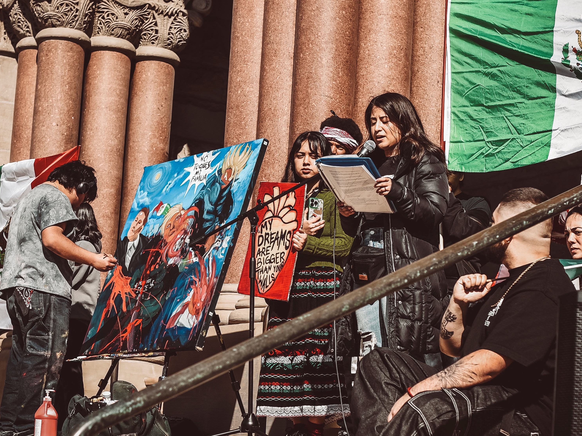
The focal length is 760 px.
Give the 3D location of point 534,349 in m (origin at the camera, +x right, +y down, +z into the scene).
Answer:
(0.84, 0.45, 2.57)

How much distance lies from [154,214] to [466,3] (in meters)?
2.90

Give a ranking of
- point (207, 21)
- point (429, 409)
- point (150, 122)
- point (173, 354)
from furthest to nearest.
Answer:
1. point (207, 21)
2. point (150, 122)
3. point (173, 354)
4. point (429, 409)

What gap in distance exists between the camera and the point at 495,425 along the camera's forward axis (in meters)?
2.52

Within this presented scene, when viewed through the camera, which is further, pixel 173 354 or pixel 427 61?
pixel 427 61

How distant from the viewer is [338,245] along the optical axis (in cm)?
454

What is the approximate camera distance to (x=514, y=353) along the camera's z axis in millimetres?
2564

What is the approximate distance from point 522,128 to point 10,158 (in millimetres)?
6039

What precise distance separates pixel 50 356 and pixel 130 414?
3.01 metres

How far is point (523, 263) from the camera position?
9.75 feet

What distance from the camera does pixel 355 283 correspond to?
4074 mm

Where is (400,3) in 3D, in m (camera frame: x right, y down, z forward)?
(0.89, -1.76, 6.17)

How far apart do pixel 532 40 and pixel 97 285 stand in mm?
3802

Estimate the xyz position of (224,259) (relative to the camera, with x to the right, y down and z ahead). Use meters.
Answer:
(-0.38, 0.24, 4.40)

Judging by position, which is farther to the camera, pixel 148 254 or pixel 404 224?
pixel 148 254

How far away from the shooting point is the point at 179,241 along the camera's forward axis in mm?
4896

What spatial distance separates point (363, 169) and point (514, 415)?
142 cm

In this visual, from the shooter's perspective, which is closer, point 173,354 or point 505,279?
point 505,279

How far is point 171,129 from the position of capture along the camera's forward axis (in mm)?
10095

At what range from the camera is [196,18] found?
889 cm

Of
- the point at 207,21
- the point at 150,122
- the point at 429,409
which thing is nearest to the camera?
the point at 429,409

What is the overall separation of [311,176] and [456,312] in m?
1.60

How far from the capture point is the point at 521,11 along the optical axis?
18.3 ft
